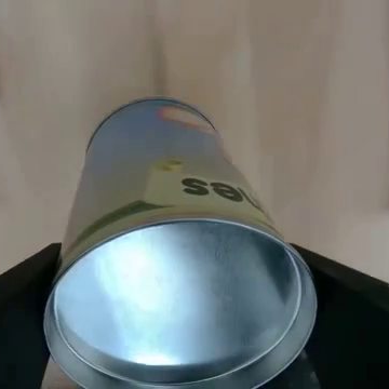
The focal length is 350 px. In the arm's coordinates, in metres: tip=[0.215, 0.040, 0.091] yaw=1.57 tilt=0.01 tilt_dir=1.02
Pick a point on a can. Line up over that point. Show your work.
Can: at (173, 248)
Spot straight below the gripper: (177, 257)
Offset right in the picture ≈ -0.002 m
Offset up in the picture ≈ 0.010 m
Picture right, in the arm's axes = (cos(yaw), sin(yaw)) = (cos(1.57), sin(1.57)) = (0.001, 1.000)
Picture up, in the arm's axes = (-sin(yaw), cos(yaw)) = (-1.000, 0.001)
Move = offset right × picture right + offset up × picture up = -0.002 × (0.001, 1.000) + 0.010 × (-1.000, 0.001) = (-0.010, -0.002) m
Goal = tip + move = (0.215, 0.040) + (-0.010, -0.002) = (0.205, 0.038) m
Distance to move = √((-0.010)² + (-0.002)²) = 0.010 m
Lined up before moving (within 0.02 m)? 0.010 < 0.02, so yes
